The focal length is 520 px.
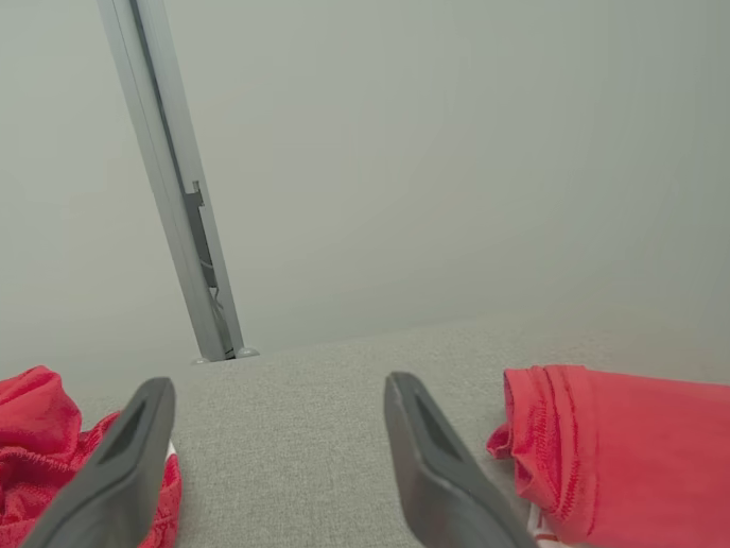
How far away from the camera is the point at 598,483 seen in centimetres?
24.5

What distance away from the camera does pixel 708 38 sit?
0.727 m

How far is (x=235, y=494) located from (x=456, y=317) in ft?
1.859

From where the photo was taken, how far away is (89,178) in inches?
26.39

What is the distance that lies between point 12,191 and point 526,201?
69.5 centimetres

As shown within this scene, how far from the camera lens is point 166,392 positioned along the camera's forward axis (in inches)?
3.66

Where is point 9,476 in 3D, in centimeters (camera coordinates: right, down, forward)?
(-17.9, 10.1, 22.8)

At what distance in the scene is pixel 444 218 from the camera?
757 mm

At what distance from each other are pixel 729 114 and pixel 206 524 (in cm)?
80.3

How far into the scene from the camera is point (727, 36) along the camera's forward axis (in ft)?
2.390

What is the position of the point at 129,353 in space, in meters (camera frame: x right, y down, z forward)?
(-0.357, 0.118, 0.746)

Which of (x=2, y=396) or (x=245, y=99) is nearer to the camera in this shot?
(x=2, y=396)

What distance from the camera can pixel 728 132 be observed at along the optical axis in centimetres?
76.6

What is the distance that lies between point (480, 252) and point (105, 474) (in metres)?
0.738

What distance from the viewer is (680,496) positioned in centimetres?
24.1

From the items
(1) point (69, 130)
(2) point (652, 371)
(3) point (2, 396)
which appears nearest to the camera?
(3) point (2, 396)

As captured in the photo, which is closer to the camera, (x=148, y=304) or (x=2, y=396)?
(x=2, y=396)

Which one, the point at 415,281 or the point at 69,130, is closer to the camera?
the point at 69,130

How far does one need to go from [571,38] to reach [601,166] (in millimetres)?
162

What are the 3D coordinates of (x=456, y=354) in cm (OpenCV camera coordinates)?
(7.3, 6.5, 43.5)

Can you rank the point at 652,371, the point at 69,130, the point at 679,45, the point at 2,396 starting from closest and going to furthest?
1. the point at 2,396
2. the point at 652,371
3. the point at 69,130
4. the point at 679,45

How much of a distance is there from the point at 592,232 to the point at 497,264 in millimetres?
131

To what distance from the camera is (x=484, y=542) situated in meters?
0.070
